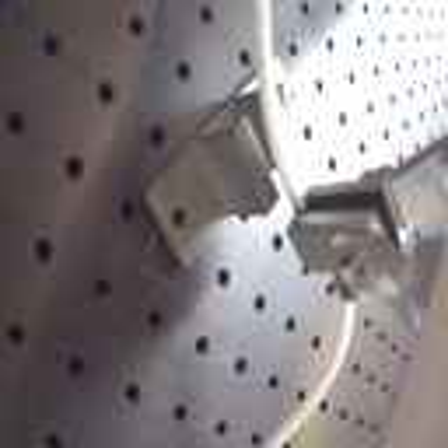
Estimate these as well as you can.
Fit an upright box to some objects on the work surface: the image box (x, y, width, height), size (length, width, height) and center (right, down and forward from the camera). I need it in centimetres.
- silver metal bracket: [147, 112, 129, 154]; [4.2, 3.0, 2.9]; [-0.4, -1.0, 14.2] cm

